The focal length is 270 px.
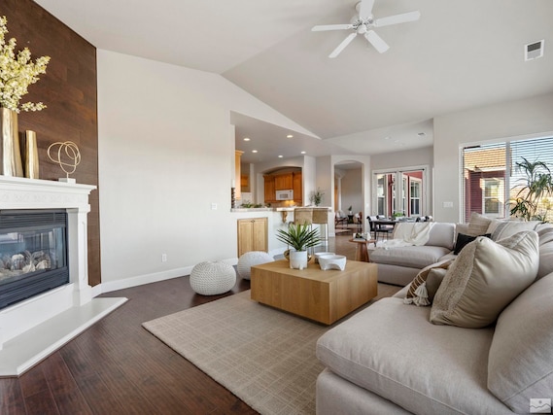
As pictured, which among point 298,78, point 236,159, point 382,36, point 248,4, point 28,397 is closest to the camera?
point 28,397

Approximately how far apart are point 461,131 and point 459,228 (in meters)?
2.29

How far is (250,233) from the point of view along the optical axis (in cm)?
567

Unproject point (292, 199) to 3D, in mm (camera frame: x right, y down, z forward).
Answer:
(577, -291, 10216)

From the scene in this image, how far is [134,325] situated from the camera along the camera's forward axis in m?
2.63

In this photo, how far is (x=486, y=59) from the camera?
375 cm

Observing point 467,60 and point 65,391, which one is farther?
point 467,60

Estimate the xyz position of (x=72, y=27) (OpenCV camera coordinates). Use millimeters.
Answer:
(-2372, -2090, 3197)

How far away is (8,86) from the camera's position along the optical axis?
2.30 m

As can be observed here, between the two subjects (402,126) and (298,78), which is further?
(402,126)

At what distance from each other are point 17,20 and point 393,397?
4.12 meters

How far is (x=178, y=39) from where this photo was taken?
3.67 m

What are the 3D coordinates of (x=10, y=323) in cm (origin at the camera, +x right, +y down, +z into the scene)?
(-220, 96, 228)

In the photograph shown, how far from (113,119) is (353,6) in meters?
3.36

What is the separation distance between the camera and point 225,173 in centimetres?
508

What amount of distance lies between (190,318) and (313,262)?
143cm

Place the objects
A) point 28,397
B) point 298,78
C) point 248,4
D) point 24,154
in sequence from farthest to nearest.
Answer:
point 298,78
point 248,4
point 24,154
point 28,397

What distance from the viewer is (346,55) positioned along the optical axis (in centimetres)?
411

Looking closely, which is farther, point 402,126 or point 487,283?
point 402,126

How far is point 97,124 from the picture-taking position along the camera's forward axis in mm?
3570

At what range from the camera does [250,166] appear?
11.3 meters

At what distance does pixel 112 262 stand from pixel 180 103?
262cm

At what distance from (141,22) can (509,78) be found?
5.10 m
